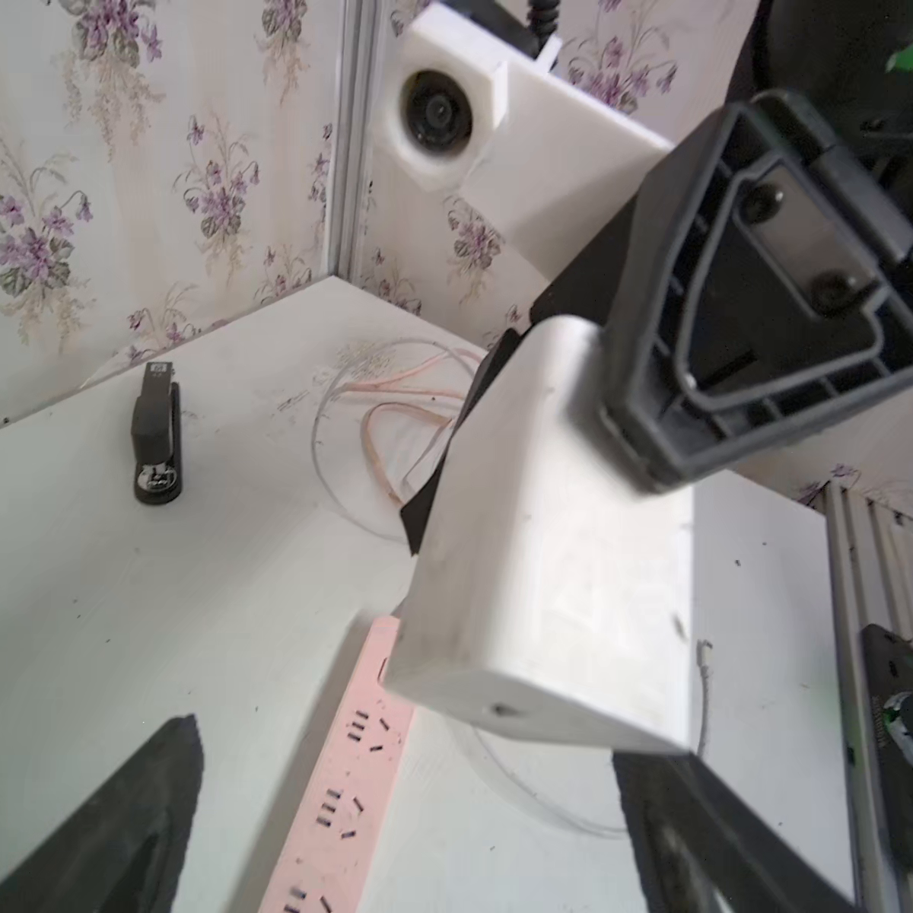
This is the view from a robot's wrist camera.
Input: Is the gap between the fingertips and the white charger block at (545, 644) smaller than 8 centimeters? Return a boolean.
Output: true
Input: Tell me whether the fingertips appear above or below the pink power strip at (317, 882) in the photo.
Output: above
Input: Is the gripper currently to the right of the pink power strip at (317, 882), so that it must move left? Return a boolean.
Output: true
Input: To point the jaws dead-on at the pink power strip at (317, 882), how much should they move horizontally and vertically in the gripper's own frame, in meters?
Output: 0.047 meters to the left / 0.203 meters down
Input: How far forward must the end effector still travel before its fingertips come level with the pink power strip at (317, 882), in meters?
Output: 0.072 meters
